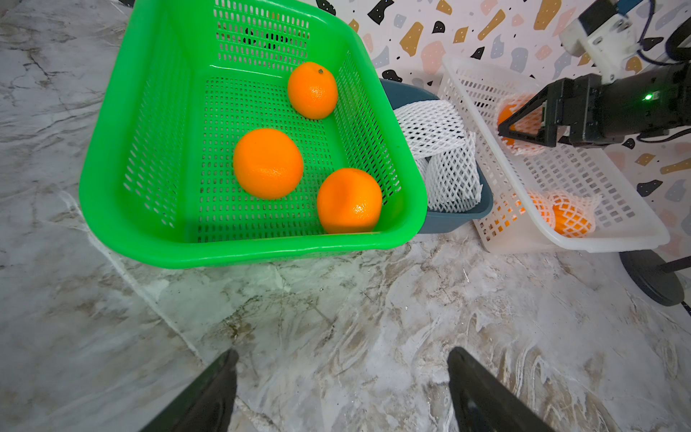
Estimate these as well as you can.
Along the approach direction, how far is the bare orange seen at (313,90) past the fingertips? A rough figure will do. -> 32 cm
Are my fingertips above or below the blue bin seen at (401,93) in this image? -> Below
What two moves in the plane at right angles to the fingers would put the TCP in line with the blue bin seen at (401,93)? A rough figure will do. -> Right: 10 cm and up: 9 cm
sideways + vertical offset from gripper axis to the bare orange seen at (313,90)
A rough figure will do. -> Left: 4 cm and up: 9 cm
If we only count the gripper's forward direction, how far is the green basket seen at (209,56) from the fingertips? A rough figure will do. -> 35 cm
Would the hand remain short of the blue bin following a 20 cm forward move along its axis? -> Yes
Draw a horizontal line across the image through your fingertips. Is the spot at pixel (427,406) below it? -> Yes
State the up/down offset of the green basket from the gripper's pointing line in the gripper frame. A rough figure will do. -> Up: 13 cm
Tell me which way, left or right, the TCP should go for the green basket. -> Left
